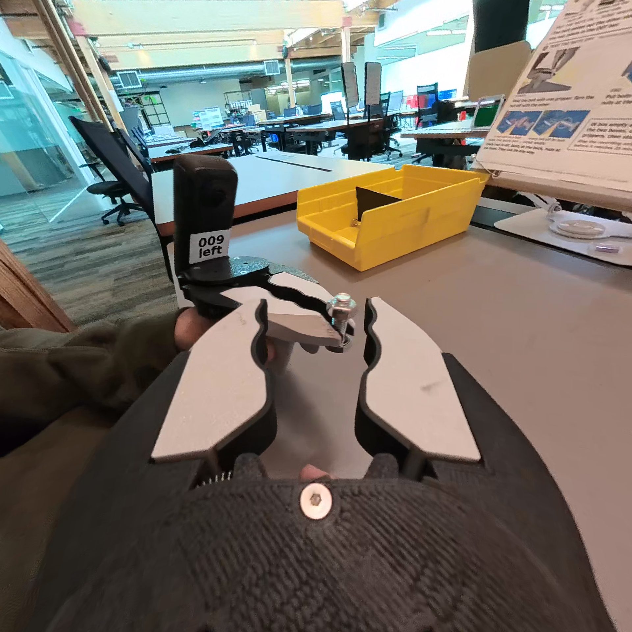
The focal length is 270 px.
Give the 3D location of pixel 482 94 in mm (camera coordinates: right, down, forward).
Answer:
(1011, -1340, 1607)

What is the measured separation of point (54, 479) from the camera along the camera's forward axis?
189 mm

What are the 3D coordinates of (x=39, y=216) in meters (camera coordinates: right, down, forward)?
(-4.369, -1.574, 4.192)

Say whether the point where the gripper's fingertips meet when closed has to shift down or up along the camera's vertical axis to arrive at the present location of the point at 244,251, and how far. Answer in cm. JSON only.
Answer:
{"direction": "up", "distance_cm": 13.0}

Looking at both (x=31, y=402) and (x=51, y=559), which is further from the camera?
(x=31, y=402)

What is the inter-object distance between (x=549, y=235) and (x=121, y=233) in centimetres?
401.5

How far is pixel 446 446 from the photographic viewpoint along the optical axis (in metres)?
0.06

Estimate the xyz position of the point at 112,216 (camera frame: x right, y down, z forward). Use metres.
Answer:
(-3.014, -1.477, 3.932)

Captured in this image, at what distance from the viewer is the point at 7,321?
56.1cm

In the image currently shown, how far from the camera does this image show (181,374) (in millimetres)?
82

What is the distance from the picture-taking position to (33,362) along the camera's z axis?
0.787 feet

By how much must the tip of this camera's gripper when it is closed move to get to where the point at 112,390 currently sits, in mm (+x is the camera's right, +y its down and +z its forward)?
(-185, 75, 96)

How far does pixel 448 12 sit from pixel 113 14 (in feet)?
19.47

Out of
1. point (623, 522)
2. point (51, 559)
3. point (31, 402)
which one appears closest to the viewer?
point (51, 559)

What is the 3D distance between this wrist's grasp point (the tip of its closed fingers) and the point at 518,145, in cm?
50.9

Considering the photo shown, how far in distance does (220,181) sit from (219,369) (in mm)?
170

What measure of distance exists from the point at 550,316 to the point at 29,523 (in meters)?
0.50

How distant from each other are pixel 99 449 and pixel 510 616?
8.3 cm

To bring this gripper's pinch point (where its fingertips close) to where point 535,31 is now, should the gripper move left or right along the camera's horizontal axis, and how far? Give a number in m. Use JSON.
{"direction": "right", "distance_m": 3.519}

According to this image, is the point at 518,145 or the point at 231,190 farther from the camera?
the point at 518,145

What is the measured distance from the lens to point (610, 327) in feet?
0.96

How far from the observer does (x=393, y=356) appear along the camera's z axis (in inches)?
3.53

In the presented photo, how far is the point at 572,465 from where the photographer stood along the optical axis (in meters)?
0.19

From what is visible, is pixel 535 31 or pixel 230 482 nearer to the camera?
pixel 230 482

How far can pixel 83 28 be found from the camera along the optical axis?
4437 mm

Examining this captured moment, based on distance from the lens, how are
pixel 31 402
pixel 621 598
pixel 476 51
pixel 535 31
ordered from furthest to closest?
1. pixel 535 31
2. pixel 476 51
3. pixel 31 402
4. pixel 621 598

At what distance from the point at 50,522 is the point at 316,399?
7.76 inches
